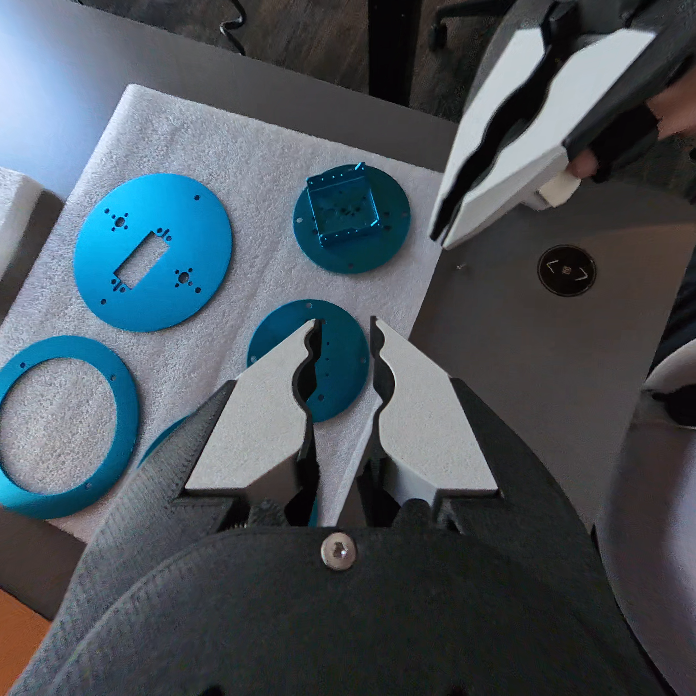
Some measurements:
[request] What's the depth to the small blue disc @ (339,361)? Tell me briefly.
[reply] 18.6 cm, roughly.
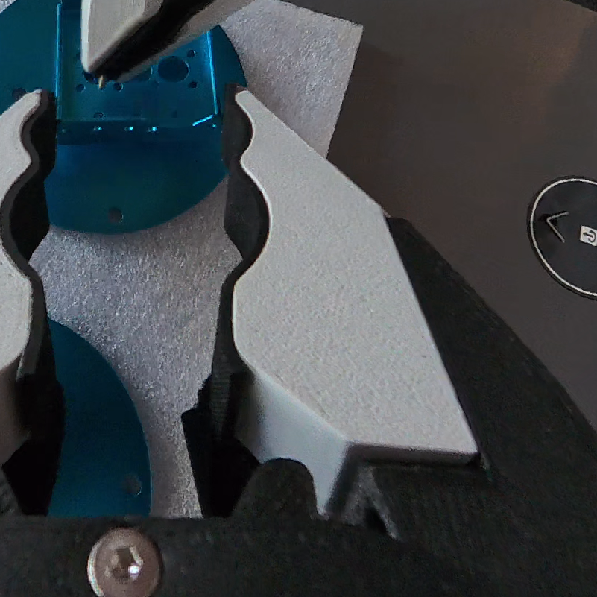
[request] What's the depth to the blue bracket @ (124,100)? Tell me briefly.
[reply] 14.7 cm, roughly.
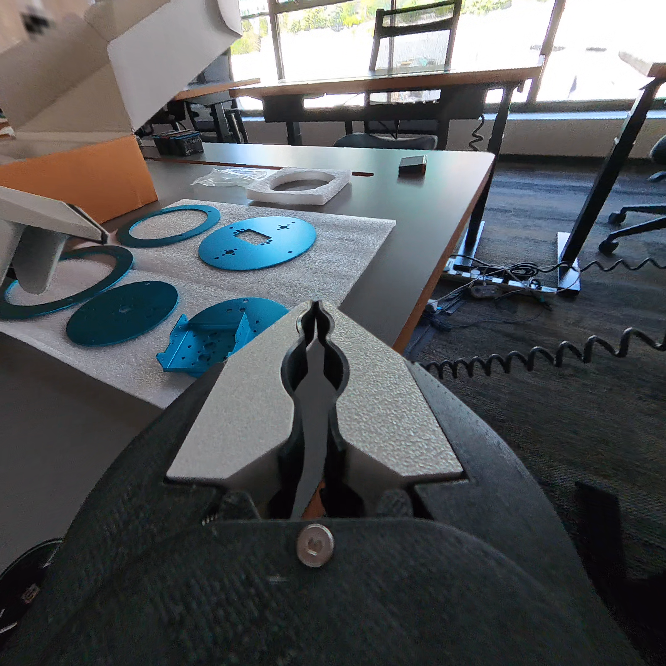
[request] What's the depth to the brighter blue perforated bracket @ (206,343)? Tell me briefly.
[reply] 20.0 cm, roughly.
